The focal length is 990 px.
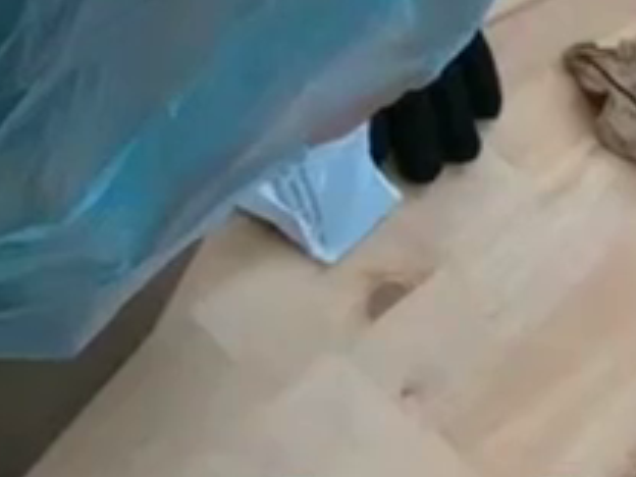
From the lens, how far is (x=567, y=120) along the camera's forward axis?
497mm

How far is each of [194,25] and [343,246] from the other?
25.8cm

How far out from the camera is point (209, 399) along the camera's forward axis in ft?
1.11

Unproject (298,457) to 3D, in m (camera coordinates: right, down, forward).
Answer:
(-0.007, 0.076, 0.337)

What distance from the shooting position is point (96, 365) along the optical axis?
0.30 meters

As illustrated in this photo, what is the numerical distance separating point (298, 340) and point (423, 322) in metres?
0.06

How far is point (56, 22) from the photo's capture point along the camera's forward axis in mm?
109

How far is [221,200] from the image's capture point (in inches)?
6.68

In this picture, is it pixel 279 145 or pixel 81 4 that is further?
pixel 279 145

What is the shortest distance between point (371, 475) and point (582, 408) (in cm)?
10.1

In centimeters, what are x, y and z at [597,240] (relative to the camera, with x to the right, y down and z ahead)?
(12.8, 0.1, 45.2)

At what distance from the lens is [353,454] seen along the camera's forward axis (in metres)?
0.34

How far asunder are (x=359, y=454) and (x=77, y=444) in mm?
97

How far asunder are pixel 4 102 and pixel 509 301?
1.064 feet

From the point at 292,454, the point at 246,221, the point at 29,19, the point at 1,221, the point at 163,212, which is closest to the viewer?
the point at 29,19

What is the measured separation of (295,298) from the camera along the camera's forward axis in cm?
37.8

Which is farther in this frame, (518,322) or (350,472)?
(518,322)

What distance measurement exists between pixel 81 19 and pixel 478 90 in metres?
0.37

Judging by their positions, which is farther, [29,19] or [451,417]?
[451,417]

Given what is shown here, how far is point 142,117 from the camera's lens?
14.1 cm

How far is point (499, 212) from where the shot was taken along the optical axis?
44.2cm

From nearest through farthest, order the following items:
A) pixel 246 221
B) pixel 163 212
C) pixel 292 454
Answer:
pixel 163 212 → pixel 292 454 → pixel 246 221

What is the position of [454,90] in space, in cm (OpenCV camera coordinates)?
(6.1, -6.4, 44.9)
